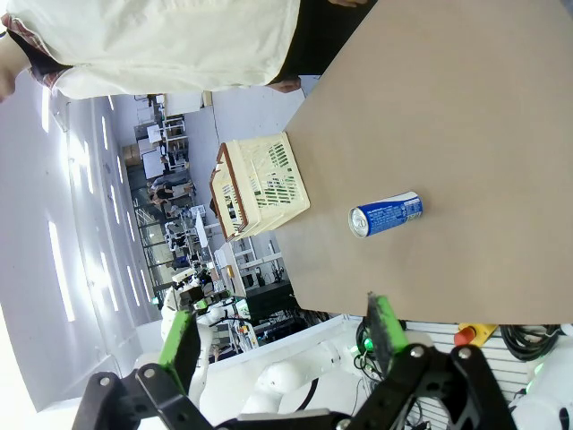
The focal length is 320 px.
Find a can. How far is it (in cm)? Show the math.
Pixel: (371, 219)
Edges: (381, 199), (389, 228)
Apparent span = √((389 − 381)² + (228 − 199)²) = 30 px
Actual span ≈ 5.1 cm
Distance from the camera = focal length × actual span ÷ apparent span = 320 × 5.1 ÷ 30 = 54.4 cm
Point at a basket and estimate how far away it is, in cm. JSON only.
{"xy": [257, 187], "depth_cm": 91.0}
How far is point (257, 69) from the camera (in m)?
0.699
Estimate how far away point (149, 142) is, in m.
5.330
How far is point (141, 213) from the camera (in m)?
5.276
